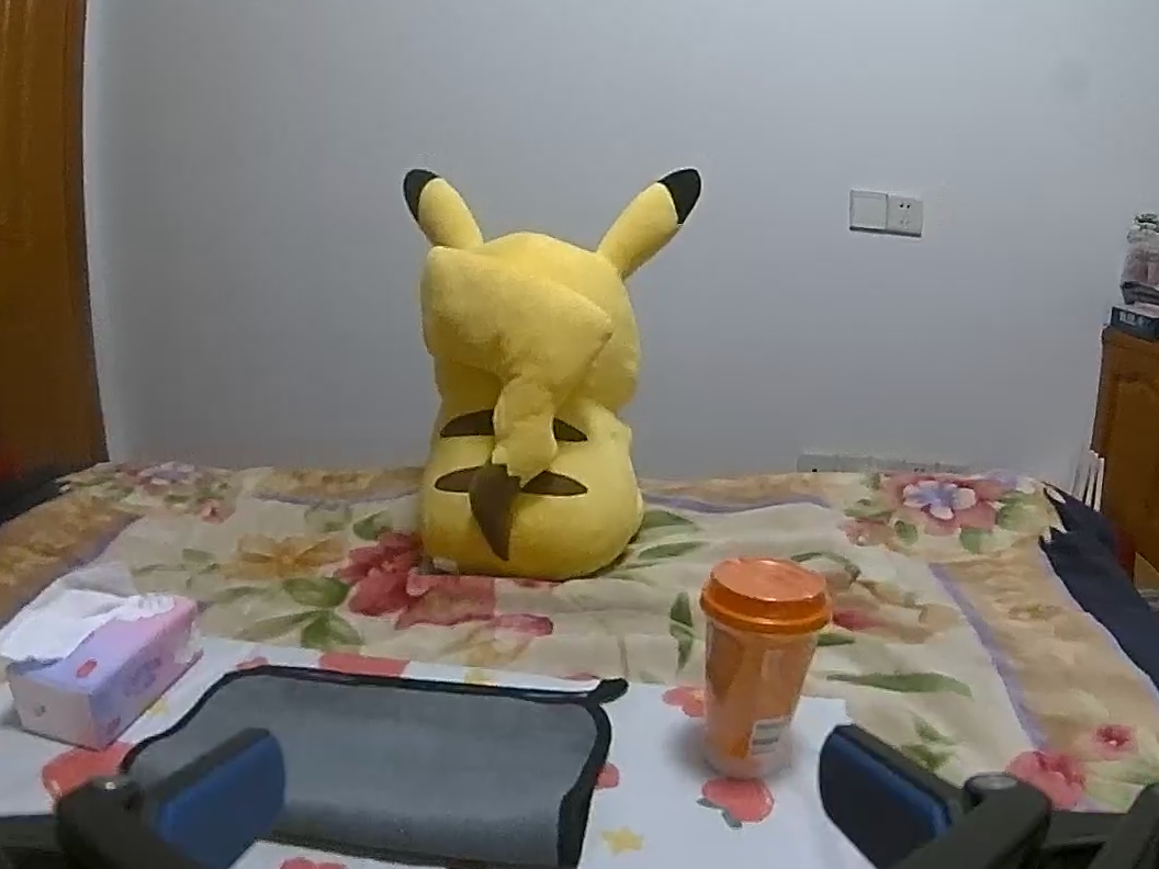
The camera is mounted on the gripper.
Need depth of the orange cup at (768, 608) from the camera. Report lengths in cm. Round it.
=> 46 cm from the camera.
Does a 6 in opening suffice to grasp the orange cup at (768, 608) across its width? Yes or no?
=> yes
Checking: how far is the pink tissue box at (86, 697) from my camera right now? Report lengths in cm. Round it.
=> That's 49 cm.
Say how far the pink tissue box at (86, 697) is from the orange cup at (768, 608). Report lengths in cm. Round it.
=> It's about 46 cm.
